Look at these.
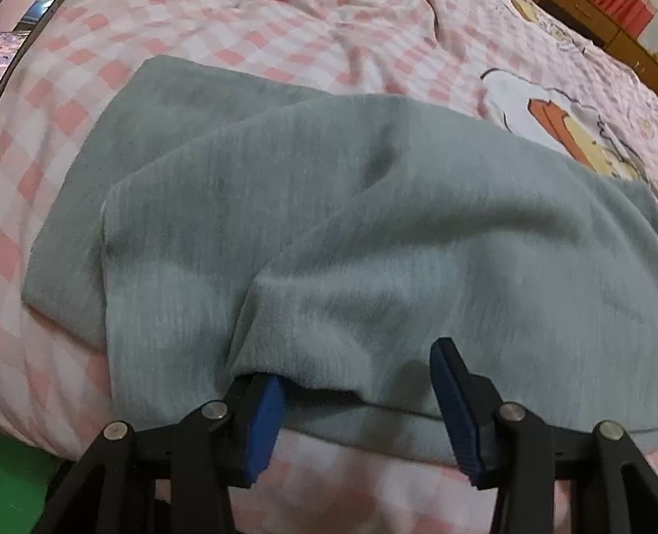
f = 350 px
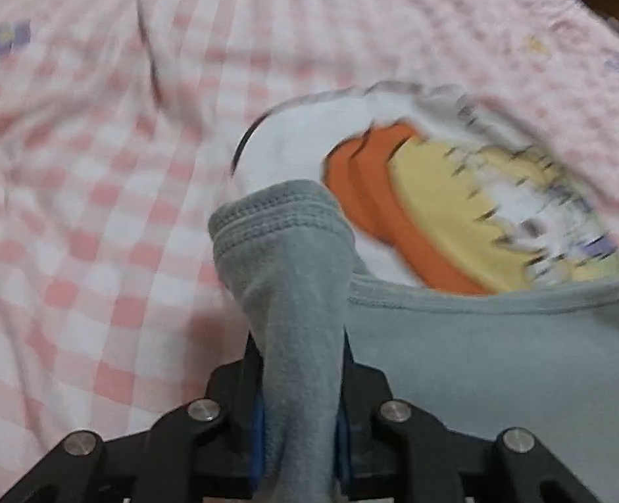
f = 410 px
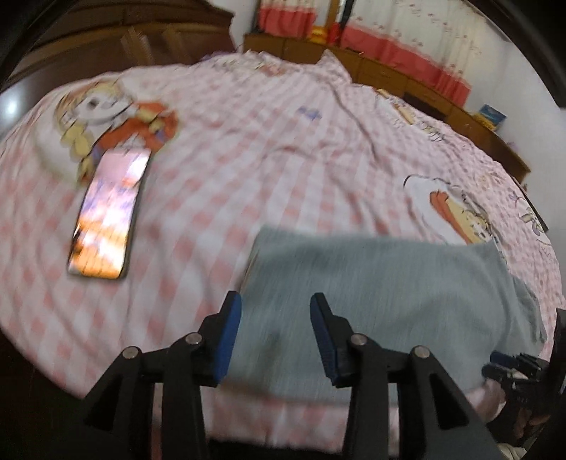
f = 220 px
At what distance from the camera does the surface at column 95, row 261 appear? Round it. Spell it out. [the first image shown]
Eleven centimetres

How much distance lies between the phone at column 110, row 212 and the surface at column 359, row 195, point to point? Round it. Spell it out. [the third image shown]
Twenty-nine centimetres

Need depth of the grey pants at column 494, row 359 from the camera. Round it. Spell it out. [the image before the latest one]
Sixteen centimetres

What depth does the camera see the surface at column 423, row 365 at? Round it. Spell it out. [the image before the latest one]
Sixteen centimetres

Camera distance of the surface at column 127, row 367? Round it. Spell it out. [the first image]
Ten centimetres

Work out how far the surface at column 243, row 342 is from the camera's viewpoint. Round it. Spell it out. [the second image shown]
Seventeen centimetres

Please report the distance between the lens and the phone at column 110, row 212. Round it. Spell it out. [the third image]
Eighteen centimetres

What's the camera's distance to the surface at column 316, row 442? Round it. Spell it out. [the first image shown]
Twelve centimetres

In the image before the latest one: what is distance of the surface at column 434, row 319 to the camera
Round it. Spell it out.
Seventeen centimetres

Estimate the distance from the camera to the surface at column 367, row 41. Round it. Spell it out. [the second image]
Thirty-five centimetres

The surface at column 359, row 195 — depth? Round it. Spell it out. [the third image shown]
Twenty-five centimetres

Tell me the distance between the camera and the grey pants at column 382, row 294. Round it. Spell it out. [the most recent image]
Sixteen centimetres

